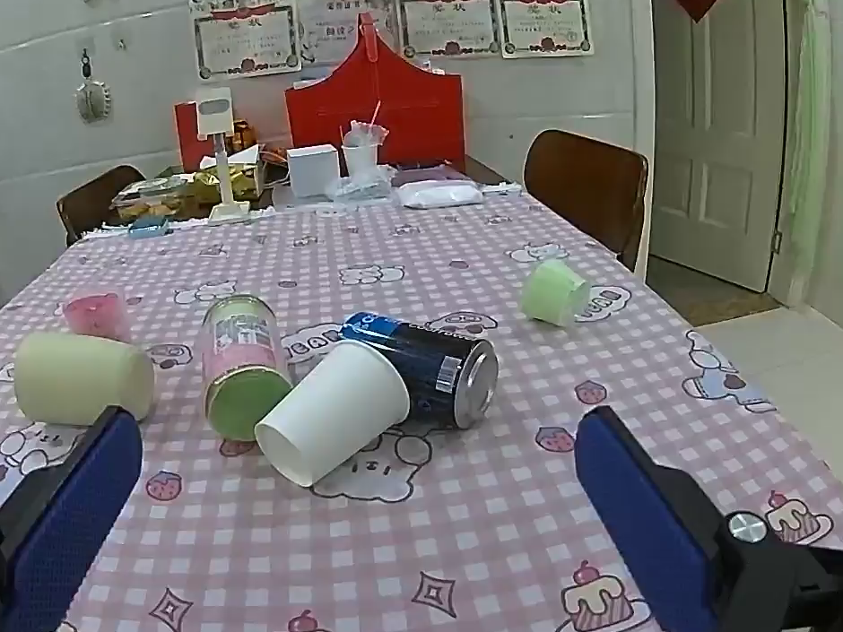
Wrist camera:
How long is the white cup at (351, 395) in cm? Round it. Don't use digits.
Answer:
ten centimetres
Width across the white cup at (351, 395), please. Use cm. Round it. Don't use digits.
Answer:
six centimetres
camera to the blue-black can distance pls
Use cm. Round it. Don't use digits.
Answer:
thirty-six centimetres
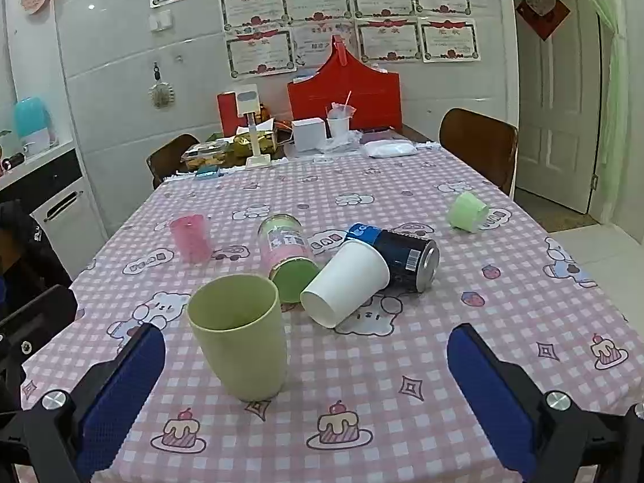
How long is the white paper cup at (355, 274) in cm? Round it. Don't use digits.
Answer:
ten centimetres
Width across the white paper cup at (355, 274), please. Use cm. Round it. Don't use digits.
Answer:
six centimetres
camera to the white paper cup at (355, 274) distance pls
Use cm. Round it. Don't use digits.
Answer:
thirty-nine centimetres
